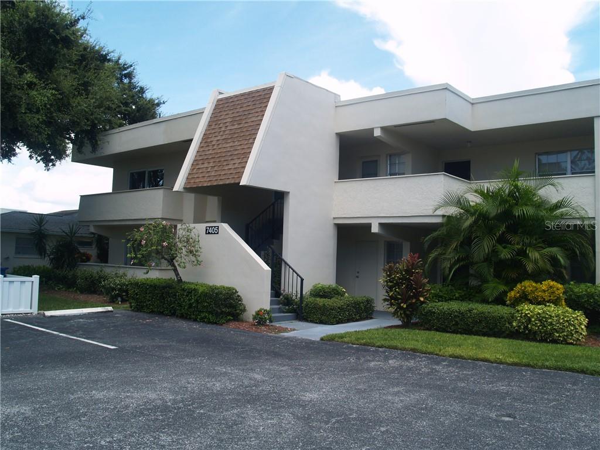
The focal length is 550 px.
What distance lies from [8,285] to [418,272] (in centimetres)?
1077

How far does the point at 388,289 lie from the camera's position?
13953mm

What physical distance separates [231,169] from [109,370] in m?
7.92

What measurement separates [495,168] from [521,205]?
4.61 metres

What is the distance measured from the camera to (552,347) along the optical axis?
10758mm

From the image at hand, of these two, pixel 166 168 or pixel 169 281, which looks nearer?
pixel 169 281

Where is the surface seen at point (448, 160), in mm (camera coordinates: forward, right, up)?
(19000, 5134, 2217)

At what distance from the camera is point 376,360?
9883 mm

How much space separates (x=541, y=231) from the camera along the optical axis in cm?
1366

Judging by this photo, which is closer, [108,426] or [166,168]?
[108,426]

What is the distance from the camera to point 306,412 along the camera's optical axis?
6.53 metres

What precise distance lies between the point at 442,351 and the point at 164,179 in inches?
575

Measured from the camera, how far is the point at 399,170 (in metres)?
18.2

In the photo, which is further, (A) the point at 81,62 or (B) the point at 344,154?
(A) the point at 81,62

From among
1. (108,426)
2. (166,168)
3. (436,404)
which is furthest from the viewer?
(166,168)

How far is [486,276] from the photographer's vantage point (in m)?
13.7

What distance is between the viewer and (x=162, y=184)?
22.1m

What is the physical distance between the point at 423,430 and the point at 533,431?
1.21 metres

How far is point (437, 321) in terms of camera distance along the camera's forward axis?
42.5 feet

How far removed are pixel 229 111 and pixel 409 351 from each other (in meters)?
9.70

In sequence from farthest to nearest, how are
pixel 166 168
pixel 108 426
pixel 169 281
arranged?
pixel 166 168, pixel 169 281, pixel 108 426

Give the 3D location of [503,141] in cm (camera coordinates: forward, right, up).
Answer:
(1733, 640, 263)

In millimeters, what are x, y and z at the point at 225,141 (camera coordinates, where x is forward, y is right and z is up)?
(16297, -2197, 2475)
